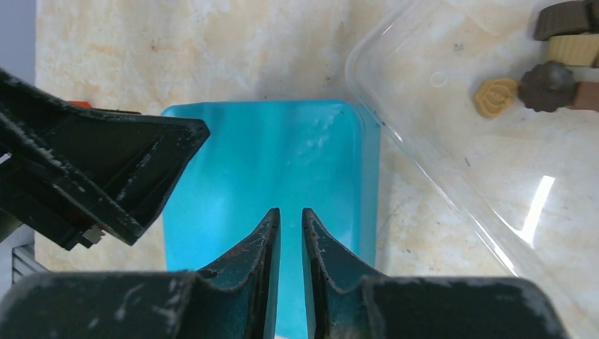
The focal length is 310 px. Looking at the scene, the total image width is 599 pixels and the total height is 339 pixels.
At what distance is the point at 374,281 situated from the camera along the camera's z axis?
0.109 ft

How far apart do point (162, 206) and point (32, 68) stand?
1.551ft

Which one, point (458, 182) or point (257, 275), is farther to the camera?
point (458, 182)

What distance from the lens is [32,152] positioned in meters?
0.119

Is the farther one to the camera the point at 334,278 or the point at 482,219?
the point at 482,219

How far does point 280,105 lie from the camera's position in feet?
0.709

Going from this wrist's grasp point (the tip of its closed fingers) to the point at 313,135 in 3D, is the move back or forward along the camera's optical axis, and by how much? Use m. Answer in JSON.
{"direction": "forward", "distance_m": 0.057}

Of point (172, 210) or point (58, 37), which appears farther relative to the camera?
point (58, 37)

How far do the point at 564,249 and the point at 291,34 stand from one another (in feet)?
0.873

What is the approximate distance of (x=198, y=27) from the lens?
313mm

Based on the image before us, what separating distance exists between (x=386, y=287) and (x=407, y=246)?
0.786ft

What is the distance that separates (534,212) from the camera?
0.696 feet

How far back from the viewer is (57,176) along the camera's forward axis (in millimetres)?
121

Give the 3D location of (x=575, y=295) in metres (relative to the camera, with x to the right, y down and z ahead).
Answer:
(0.190, 0.086, 0.209)

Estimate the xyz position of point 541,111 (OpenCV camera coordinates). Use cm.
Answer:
(16.2, -4.0, 20.3)

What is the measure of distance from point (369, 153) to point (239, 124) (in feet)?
0.323

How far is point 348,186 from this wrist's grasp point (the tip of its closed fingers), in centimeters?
6.2

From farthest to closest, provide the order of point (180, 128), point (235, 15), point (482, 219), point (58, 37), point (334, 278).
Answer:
point (58, 37) → point (235, 15) → point (482, 219) → point (180, 128) → point (334, 278)

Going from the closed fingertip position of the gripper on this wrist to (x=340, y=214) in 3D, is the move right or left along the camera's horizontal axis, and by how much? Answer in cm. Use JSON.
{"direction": "right", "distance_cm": 3.1}

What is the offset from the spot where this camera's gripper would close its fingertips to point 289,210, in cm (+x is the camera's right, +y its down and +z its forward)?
(-0.4, 0.7, 7.2)

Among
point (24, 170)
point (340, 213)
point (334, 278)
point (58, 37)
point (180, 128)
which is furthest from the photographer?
point (58, 37)

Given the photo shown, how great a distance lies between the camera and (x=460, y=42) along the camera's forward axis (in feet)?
0.714

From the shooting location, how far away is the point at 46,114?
0.121m

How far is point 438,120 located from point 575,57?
0.273ft

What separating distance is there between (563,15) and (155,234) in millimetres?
434

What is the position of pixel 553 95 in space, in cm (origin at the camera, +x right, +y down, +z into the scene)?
(15.6, -4.7, 18.5)

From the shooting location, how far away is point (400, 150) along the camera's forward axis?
246 millimetres
